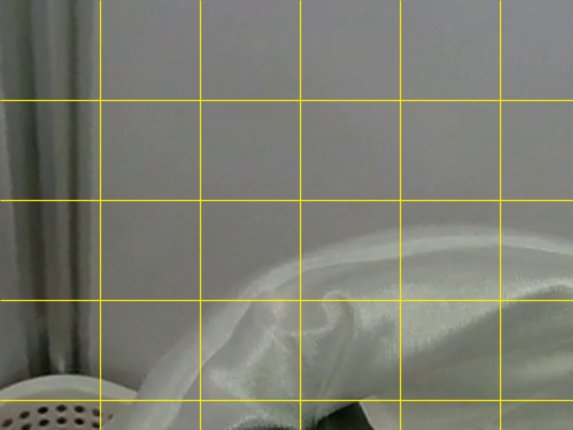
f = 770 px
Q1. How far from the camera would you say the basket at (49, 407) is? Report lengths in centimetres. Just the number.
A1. 46.7

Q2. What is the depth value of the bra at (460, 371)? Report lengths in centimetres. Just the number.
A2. 12.7

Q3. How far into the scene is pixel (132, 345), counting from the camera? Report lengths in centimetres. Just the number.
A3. 49.1

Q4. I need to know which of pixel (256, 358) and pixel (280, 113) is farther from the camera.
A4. pixel (280, 113)

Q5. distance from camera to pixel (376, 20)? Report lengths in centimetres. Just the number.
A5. 28.8

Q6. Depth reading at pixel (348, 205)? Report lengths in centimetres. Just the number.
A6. 34.3

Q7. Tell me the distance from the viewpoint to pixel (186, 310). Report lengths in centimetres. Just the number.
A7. 44.3

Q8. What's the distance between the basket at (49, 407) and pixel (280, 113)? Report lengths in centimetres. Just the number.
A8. 25.5

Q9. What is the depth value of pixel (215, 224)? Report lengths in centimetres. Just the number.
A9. 39.0

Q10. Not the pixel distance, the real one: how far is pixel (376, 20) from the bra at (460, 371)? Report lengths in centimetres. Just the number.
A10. 18.8

